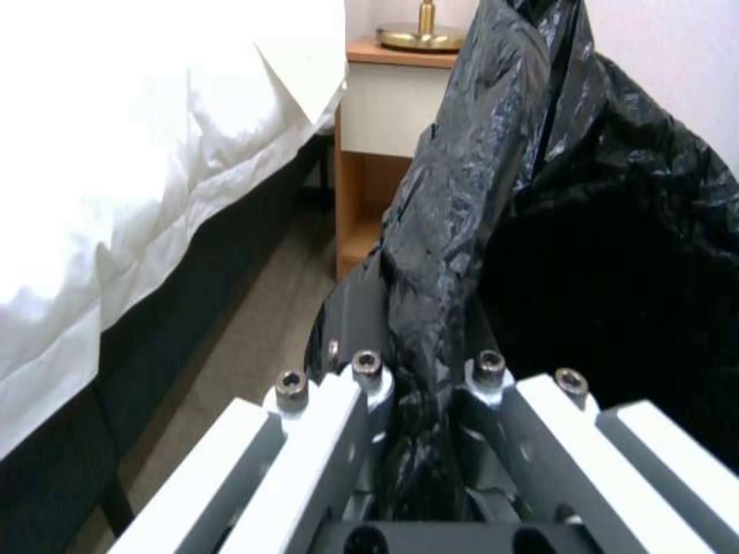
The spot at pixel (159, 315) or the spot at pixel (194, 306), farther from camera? the spot at pixel (194, 306)
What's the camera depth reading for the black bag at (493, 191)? 102 millimeters
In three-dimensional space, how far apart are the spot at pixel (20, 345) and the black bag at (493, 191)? 292 millimeters
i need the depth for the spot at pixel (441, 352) 91 millimeters
